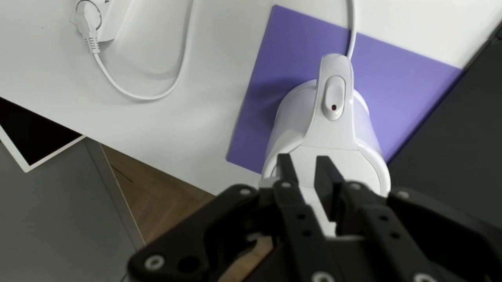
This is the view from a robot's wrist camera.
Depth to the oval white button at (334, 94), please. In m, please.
0.252
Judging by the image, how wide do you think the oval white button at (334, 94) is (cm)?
1.8
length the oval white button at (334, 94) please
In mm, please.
41
